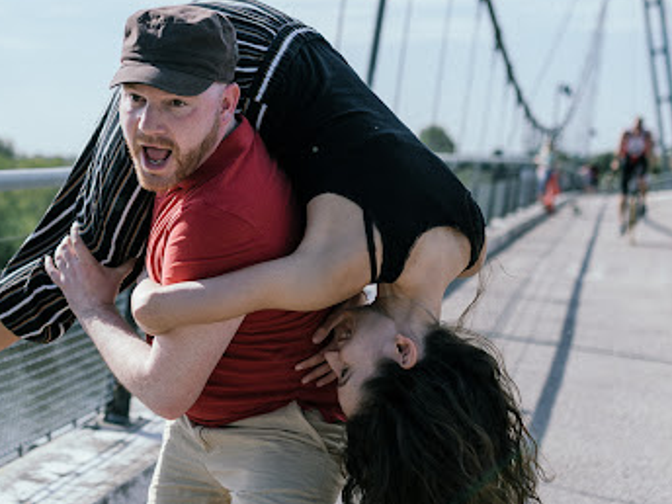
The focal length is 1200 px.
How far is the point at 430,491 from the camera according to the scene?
6.19 ft

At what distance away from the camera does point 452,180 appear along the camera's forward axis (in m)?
2.23

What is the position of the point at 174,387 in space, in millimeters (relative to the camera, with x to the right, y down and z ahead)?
(-265, 223, 1953)

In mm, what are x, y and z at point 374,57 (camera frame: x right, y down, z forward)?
(347, -1784, 11018)

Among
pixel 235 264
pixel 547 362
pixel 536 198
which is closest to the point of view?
pixel 235 264

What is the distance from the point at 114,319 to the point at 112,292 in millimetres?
122

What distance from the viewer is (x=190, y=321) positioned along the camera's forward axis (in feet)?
6.26

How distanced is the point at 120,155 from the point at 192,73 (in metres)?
0.44

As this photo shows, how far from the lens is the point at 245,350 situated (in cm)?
212

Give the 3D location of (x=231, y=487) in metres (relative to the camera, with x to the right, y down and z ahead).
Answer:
(-0.19, 0.42, 2.11)

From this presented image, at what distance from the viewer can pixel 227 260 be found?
194 cm

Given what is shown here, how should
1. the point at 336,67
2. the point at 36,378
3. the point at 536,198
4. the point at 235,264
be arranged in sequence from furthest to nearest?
1. the point at 536,198
2. the point at 36,378
3. the point at 336,67
4. the point at 235,264

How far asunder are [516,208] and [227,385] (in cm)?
2015

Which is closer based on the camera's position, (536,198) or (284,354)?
(284,354)

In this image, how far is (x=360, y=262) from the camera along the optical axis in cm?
199

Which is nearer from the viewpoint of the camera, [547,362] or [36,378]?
[36,378]

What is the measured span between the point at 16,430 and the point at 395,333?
8.09ft

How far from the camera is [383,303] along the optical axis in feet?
6.81

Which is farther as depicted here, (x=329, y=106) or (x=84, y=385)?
(x=84, y=385)

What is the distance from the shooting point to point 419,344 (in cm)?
199

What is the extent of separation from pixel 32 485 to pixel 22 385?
44 centimetres

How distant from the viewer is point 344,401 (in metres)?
2.01

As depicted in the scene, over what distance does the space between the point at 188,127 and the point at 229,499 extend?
756 millimetres
